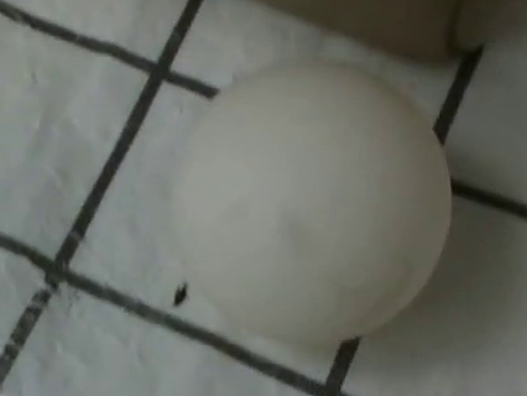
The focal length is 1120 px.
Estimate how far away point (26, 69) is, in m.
0.196
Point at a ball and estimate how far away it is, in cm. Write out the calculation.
Location: (311, 201)
Opposite edges: (265, 335), (358, 70)
Size in the image = √((358 − 265)² + (335 − 70)²) = 281 px
Physical size ≈ 3.9 cm
Depth = focal length × physical size / size in the image = 1120 × 3.9 / 281 = 15.5 cm
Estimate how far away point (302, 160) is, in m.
0.147
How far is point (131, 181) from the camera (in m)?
0.188
